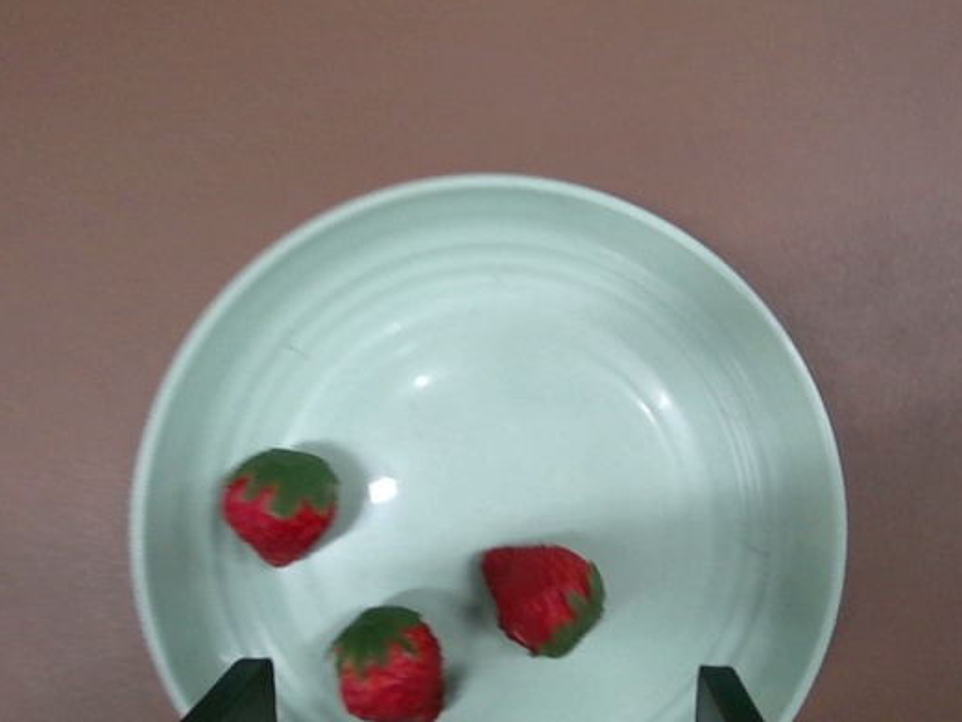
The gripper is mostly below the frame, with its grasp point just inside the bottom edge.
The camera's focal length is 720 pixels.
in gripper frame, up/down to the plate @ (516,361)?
In the tool frame, the up-or-down offset from the tool line to the plate @ (516,361) is 0.080 metres up.
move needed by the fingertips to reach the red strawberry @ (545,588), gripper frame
The fingertips will meet the red strawberry @ (545,588) after a gripper-frame move of 0.014 metres right, 0.017 metres up and 0.034 metres forward.
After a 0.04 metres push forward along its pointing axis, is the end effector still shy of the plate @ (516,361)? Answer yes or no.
yes
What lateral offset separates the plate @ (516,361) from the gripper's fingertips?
Compared with the fingertips, the plate @ (516,361) sits off to the side by 0.005 metres right.
